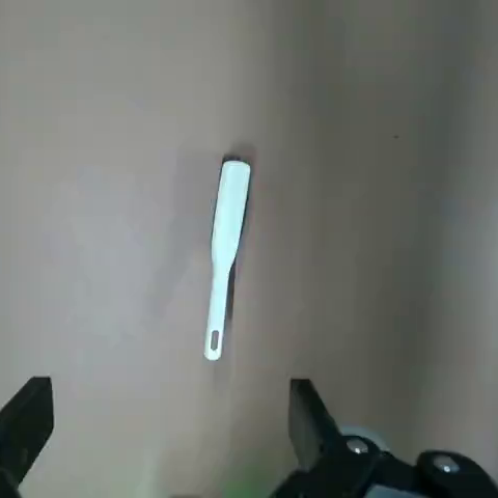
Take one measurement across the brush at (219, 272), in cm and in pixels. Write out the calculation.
Actual size ≈ 27.3 cm
Opposite edges: (207, 357), (237, 159)
Apparent size = √((237 − 207)² + (357 − 159)²) = 200 px
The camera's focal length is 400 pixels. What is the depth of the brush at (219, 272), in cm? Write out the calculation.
Depth = focal length × actual size / apparent size = 400 × 27.3 / 200 = 54.6 cm
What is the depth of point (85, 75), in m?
0.560
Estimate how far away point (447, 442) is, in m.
0.683
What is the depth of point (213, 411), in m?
0.669
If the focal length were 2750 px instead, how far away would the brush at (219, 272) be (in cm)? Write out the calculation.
Depth = focal length × actual size / apparent size = 2750 × 27.3 / 200 = 375.4 cm
